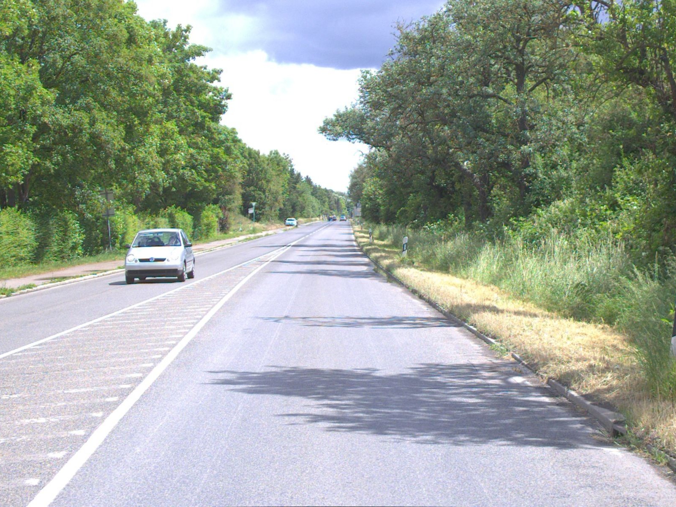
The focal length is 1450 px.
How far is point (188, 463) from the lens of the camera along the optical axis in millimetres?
9295

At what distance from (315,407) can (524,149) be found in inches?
1152

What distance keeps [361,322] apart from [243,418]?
37.1 ft

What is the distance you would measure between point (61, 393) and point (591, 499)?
6173mm

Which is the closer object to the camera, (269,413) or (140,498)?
(140,498)

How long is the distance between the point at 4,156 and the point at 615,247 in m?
23.0

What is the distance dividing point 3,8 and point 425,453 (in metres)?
37.9

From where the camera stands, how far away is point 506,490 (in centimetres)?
851

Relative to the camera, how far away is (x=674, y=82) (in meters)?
22.4

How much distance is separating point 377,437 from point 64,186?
48454mm

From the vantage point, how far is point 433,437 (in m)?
10.6

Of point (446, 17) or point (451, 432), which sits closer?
point (451, 432)

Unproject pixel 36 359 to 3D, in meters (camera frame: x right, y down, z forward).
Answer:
(-3.42, 1.20, 16.44)

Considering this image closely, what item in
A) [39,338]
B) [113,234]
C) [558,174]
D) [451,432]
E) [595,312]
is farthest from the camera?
[113,234]

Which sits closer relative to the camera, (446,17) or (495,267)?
(495,267)

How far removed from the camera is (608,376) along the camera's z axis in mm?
13280

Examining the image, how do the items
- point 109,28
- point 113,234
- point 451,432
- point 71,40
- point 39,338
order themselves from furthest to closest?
point 113,234 > point 109,28 > point 71,40 > point 39,338 > point 451,432

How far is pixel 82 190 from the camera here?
184 feet

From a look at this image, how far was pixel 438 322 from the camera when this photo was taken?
23051mm

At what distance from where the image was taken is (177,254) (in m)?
39.0

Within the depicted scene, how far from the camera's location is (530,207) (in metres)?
43.7

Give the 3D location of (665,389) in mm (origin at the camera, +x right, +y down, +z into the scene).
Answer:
(2670, 1099, 11812)

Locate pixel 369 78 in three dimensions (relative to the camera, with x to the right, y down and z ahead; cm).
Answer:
(126, -682, 5694)
